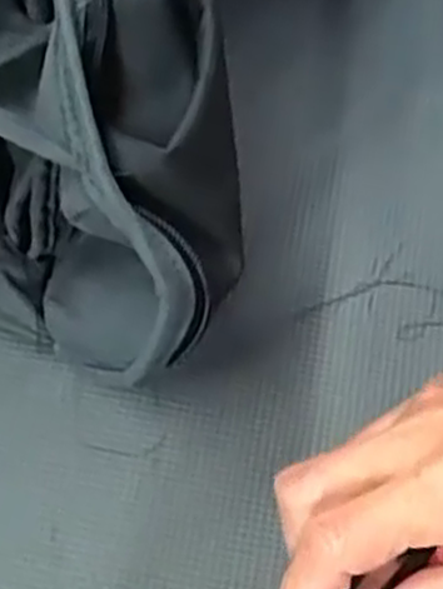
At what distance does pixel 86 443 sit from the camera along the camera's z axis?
0.371 m

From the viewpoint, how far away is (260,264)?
40.7 cm

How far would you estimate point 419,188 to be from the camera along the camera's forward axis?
43.7 cm

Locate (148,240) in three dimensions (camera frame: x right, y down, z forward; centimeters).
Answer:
(-2.1, -1.5, 26.3)

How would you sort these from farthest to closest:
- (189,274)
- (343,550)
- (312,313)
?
1. (312,313)
2. (189,274)
3. (343,550)

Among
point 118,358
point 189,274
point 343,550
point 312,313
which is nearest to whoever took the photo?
point 343,550

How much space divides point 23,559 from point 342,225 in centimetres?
20.1

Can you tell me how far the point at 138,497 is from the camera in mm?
365

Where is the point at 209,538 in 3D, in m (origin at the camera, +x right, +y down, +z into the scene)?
(-0.005, 0.097, 0.363)

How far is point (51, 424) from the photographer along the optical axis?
37.1 cm

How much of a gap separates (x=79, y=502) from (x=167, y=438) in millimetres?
44

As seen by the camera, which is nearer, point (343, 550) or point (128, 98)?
point (343, 550)

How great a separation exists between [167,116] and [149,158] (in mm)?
27

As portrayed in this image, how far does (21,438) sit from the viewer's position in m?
0.368

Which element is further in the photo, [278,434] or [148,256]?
[278,434]

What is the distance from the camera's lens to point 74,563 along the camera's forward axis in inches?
13.83

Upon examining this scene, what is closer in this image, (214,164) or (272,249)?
(214,164)

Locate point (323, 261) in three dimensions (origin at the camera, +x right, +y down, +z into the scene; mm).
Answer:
(45, -14, 414)

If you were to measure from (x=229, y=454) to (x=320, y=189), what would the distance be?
5.13 inches

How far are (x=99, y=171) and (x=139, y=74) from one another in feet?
0.126

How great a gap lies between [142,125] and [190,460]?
0.155m

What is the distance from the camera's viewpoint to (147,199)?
0.270m

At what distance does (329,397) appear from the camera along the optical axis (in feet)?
1.293
